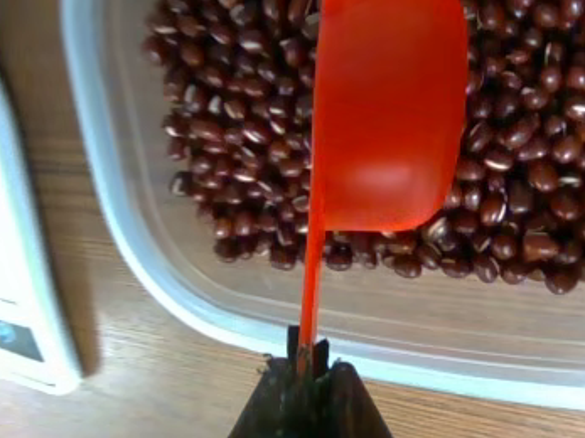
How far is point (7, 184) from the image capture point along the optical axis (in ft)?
0.859

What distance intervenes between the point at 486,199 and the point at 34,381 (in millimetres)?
283

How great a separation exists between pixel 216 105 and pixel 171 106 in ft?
0.049

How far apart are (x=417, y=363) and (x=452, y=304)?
58mm

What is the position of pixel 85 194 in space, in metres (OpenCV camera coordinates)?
(-0.099, -0.012, 0.266)

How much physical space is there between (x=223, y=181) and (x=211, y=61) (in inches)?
1.28

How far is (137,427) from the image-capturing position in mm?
309

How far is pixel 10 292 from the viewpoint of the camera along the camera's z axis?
0.283 meters

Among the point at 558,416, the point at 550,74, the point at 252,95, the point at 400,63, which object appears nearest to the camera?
the point at 400,63

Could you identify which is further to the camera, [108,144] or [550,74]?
[108,144]

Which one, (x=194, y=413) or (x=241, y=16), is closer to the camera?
(x=241, y=16)

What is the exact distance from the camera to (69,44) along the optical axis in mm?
134

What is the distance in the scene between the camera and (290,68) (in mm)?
134

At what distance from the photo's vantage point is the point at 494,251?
12.9 cm

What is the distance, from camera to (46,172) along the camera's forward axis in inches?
10.82

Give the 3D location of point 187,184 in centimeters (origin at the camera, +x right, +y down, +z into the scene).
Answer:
(-2.9, -1.0, 15.4)

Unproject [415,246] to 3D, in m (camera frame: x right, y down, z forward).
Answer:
(0.032, 0.007, 0.140)

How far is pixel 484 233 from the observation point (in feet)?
0.427

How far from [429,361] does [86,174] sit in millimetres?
198

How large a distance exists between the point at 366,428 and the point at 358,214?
45 mm

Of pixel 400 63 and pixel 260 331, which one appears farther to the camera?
pixel 260 331

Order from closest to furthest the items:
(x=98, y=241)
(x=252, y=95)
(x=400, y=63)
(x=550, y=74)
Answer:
1. (x=400, y=63)
2. (x=550, y=74)
3. (x=252, y=95)
4. (x=98, y=241)

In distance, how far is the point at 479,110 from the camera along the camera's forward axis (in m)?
0.124
